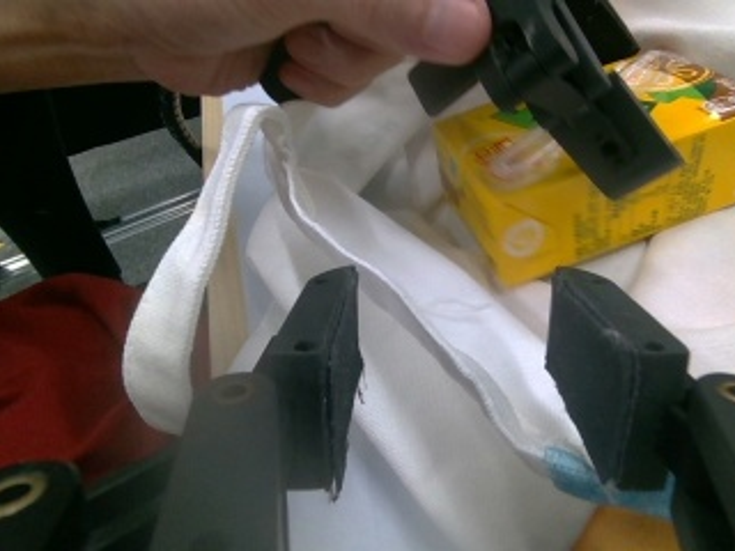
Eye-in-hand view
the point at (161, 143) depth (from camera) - 1673 mm
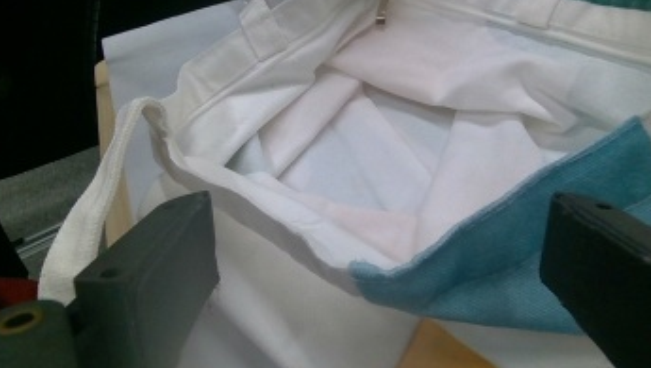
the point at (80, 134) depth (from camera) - 1382 mm
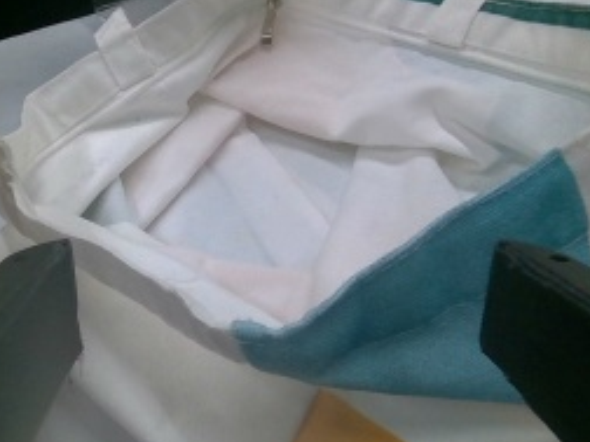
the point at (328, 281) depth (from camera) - 199 mm
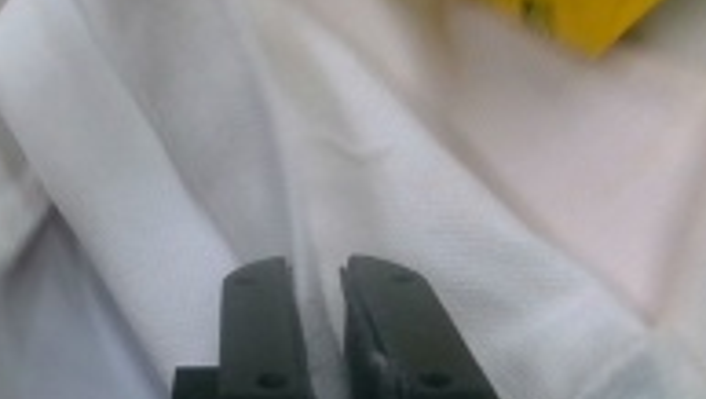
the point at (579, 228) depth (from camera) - 128 mm
